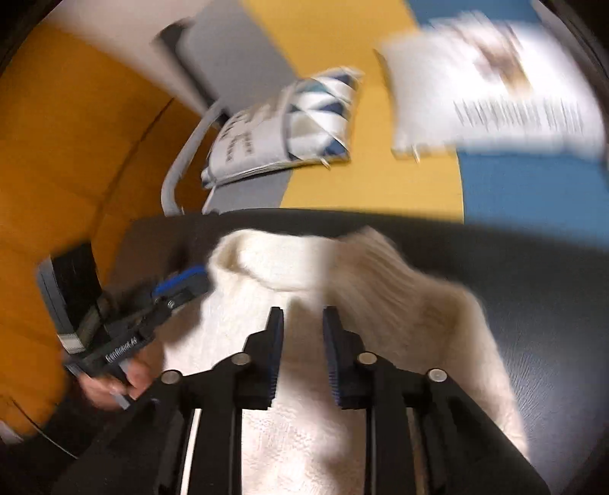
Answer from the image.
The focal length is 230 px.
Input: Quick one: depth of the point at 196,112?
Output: I'd estimate 119.0 centimetres.
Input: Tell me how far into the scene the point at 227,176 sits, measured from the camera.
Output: About 66.9 centimetres from the camera.
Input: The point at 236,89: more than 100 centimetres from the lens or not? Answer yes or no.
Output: No.
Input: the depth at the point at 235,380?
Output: The camera is 6.9 centimetres from the point at 235,380.
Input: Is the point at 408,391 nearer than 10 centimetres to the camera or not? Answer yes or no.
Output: Yes.
